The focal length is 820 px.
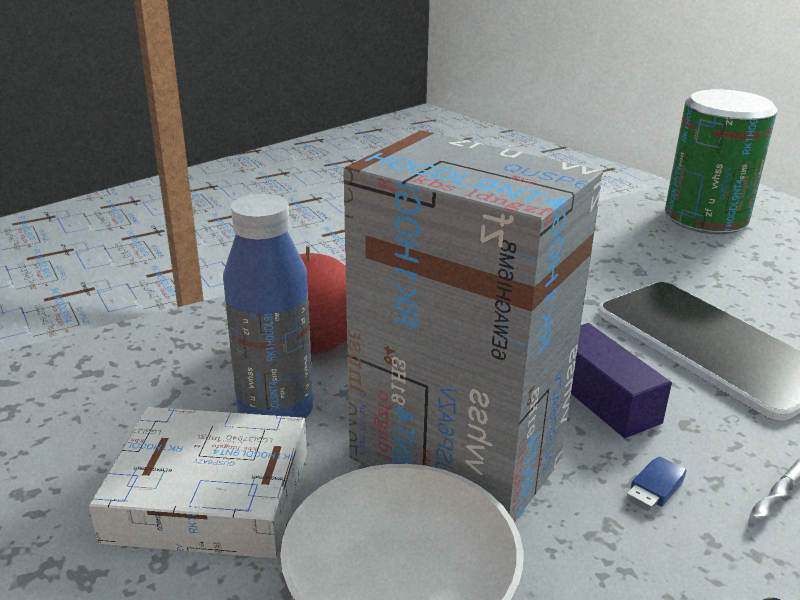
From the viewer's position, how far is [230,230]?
280.4 cm

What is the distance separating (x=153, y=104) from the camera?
6.339 feet

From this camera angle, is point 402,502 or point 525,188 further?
point 402,502

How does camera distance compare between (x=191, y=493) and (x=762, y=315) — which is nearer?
(x=191, y=493)

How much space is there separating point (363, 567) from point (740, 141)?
48.8 cm

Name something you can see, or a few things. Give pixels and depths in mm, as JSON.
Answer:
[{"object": "box", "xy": [202, 483], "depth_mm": 401}, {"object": "bottle", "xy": [267, 311], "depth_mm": 438}]

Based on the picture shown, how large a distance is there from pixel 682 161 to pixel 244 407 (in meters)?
0.448

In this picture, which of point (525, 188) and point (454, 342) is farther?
point (454, 342)

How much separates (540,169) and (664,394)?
0.178 m

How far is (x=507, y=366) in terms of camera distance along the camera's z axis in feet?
1.200

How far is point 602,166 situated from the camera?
339.1 cm

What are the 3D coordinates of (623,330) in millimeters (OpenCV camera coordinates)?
(158, 22, 576)

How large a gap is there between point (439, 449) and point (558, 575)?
82 millimetres

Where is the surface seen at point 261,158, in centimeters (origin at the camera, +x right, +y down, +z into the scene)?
(-57.9, -59.1, 341.6)

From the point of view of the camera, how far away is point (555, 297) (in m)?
0.367

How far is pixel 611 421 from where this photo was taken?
482mm

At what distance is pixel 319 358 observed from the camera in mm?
544

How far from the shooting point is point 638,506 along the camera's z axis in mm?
428
